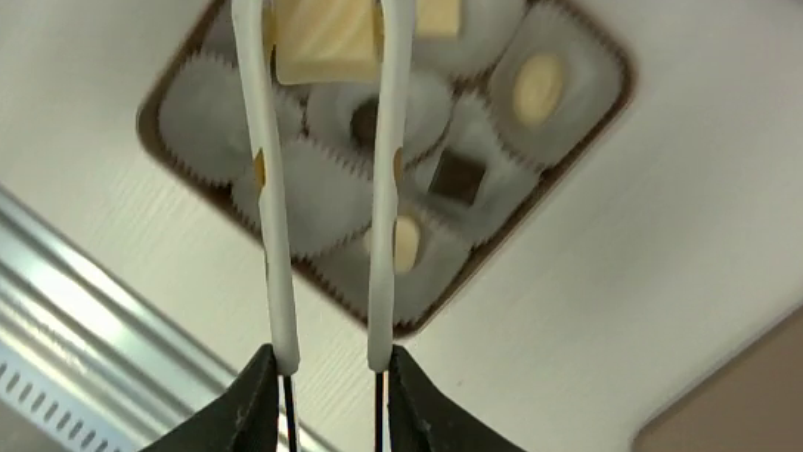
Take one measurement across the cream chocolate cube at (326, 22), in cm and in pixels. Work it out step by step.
True size ≈ 2.2 cm
Endpoints: (277, 25), (374, 20)
Apparent size = √((374 - 277)² + (25 - 20)²) = 97 px
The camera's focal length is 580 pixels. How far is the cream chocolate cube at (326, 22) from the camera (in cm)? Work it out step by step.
Distance = focal length · true size / apparent size = 580 · 2.2 / 97 = 13.2 cm
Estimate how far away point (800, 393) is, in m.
0.337
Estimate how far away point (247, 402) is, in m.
0.104
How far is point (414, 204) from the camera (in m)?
0.316
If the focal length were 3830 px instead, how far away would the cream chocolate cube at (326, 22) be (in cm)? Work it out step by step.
Distance = focal length · true size / apparent size = 3830 · 2.2 / 97 = 86.9 cm
